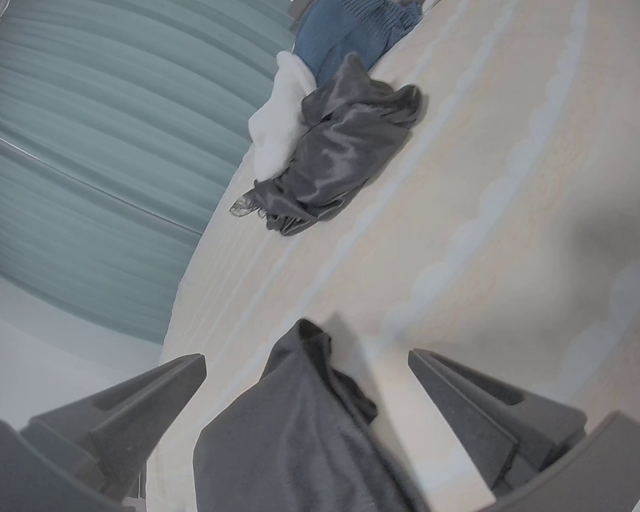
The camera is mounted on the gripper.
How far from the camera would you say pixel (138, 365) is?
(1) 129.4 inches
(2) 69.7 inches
(2)
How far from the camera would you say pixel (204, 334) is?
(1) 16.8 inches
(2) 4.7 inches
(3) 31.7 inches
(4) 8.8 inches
(1)
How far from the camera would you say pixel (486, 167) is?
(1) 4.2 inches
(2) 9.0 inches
(1)
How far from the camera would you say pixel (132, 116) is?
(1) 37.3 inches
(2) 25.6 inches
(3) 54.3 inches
(1)
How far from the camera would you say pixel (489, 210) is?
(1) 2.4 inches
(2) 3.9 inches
(2)
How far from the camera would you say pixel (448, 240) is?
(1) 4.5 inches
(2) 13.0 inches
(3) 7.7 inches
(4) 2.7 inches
(1)
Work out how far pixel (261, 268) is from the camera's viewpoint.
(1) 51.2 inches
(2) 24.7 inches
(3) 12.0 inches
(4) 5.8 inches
(3)
